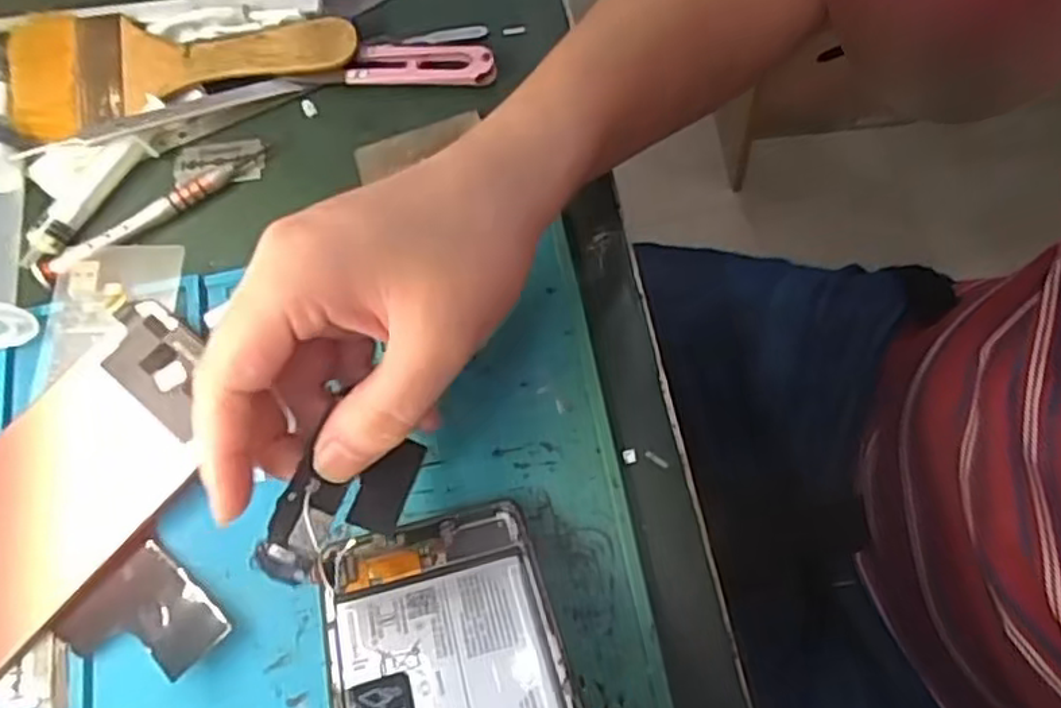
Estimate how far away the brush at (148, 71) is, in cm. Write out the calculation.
Opposite edges: (6, 60), (352, 60)
True size across the line of sight ≈ 16.7 cm
Size in pixels = 352 - 6 = 346 px
Focal length ≈ 790 px
Depth = focal length × true size / size in pixels = 790 × 16.7 / 346 = 38.1 cm
